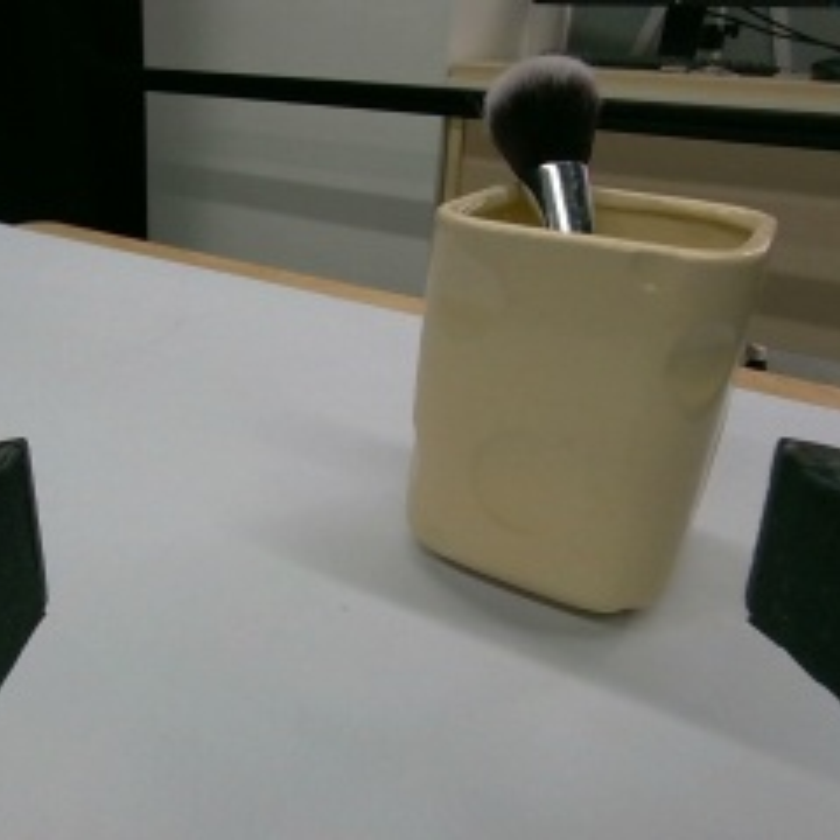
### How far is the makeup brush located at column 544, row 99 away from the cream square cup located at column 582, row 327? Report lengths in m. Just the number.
0.09

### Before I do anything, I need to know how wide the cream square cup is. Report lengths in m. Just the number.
0.08

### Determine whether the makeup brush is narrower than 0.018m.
no

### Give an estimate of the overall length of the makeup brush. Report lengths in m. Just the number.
0.05

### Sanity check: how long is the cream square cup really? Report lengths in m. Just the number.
0.13

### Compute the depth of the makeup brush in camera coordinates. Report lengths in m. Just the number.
0.23

